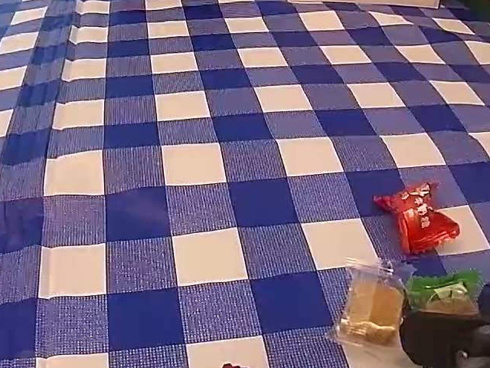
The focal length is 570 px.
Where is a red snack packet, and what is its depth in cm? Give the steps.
Location: (425, 229)
Edge pixels: (403, 189), (433, 247)
Span in the image = √((433 − 403)² + (247 − 189)²) = 65 px
Physical span ≈ 2.8 cm
Depth = focal length × physical span ÷ span in the image = 570 × 2.8 ÷ 65 = 24.6 cm
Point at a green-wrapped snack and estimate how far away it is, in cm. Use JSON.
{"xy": [450, 291], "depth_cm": 20.7}
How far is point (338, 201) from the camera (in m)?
0.254
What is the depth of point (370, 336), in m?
0.203
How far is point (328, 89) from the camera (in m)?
0.318
